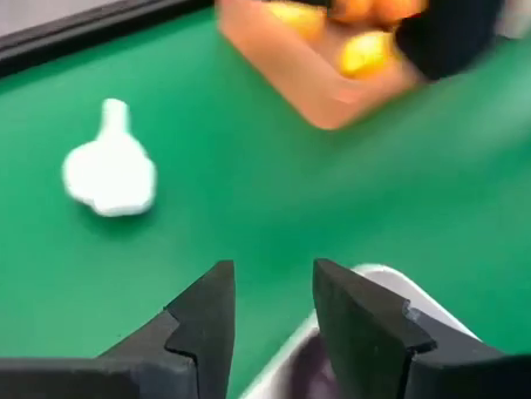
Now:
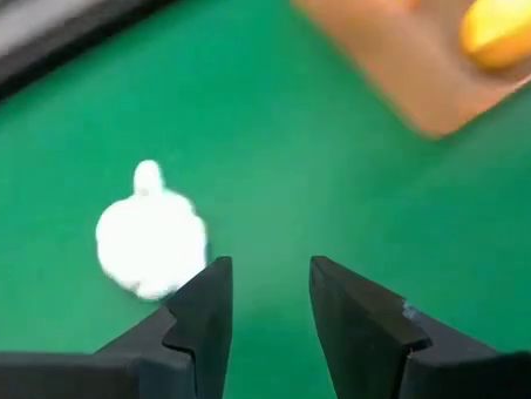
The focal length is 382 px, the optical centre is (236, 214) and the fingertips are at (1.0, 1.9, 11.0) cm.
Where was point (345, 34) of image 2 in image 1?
[262, 62]
